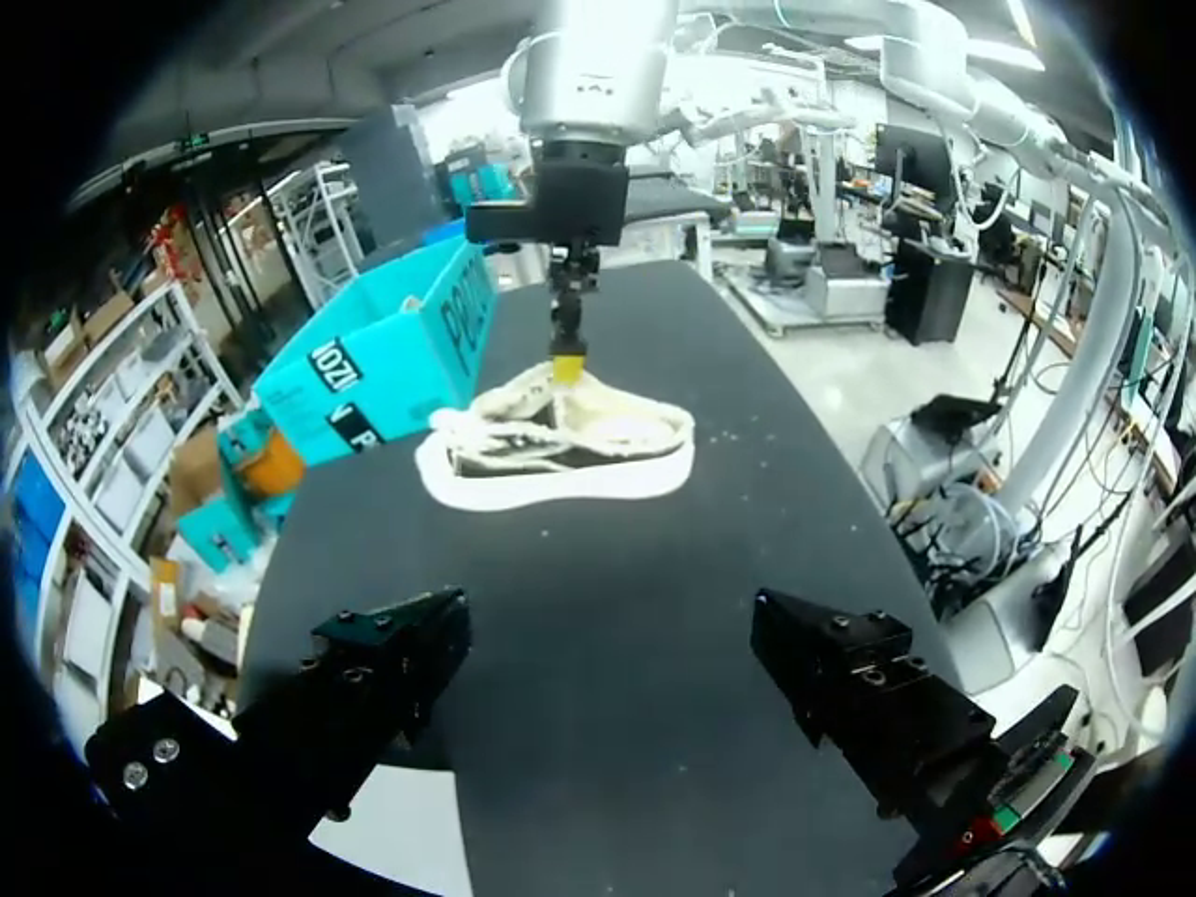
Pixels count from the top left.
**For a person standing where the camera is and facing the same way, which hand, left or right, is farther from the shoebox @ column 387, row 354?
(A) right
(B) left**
(A)

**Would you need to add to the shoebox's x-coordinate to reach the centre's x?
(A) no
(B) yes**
(B)

